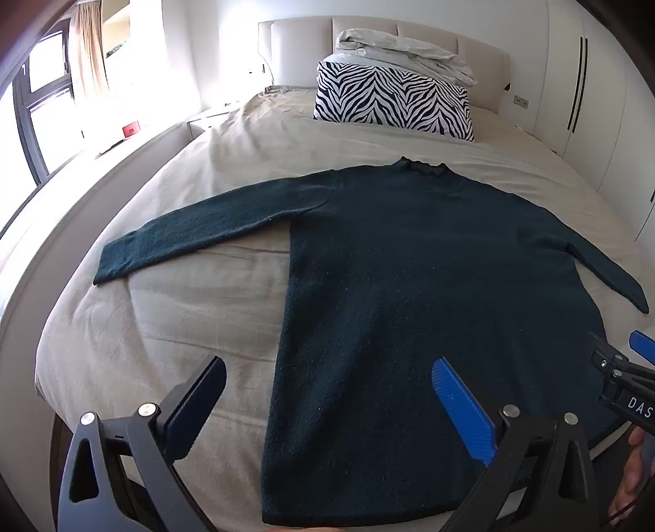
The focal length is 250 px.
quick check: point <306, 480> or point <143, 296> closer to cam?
point <306, 480>
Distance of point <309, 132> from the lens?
around 61.4cm
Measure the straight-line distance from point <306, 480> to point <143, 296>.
around 26.9cm
